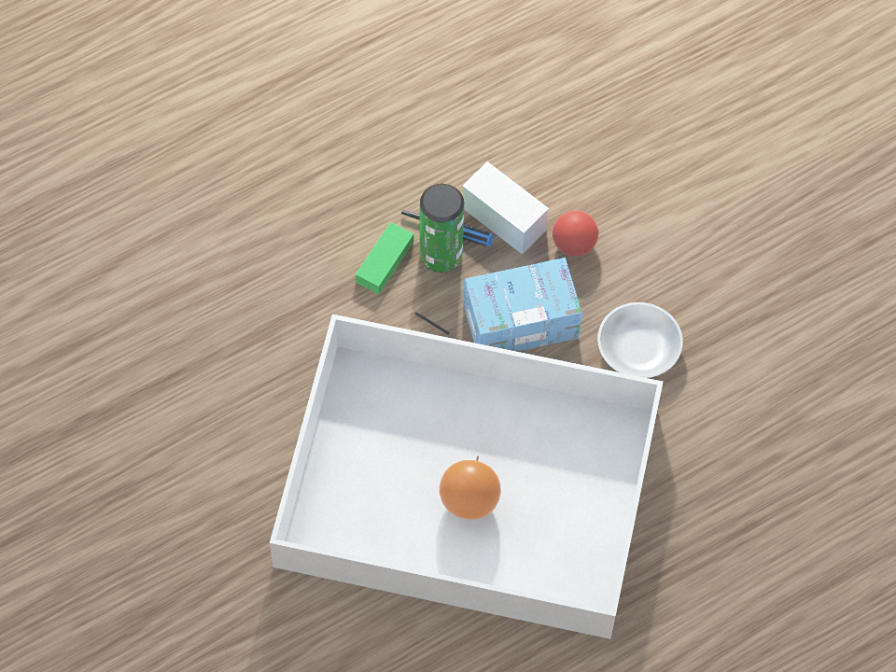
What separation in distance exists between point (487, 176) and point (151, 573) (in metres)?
0.641

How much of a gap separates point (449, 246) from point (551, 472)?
0.303m

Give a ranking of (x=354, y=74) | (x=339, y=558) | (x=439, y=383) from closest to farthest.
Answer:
1. (x=339, y=558)
2. (x=439, y=383)
3. (x=354, y=74)

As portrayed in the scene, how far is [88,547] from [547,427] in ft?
1.839

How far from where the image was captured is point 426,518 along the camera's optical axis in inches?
113.69

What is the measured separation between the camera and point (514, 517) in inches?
113.76

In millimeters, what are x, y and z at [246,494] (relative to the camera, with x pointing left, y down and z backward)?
(237, 187, -2902)

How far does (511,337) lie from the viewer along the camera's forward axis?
2.953 meters

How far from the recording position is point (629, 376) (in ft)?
9.497

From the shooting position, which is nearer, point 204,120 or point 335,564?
point 335,564

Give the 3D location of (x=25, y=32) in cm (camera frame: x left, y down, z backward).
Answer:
(54.8, -39.4, -319.3)

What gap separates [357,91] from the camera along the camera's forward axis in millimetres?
3158

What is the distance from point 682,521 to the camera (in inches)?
113.91

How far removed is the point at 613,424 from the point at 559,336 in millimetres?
128

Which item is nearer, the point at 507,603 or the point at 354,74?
the point at 507,603

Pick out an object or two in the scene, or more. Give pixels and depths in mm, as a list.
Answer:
- block (385, 258): 3024 mm
- box (524, 306): 2943 mm

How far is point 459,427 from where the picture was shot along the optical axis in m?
2.942

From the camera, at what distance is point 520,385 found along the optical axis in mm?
2967
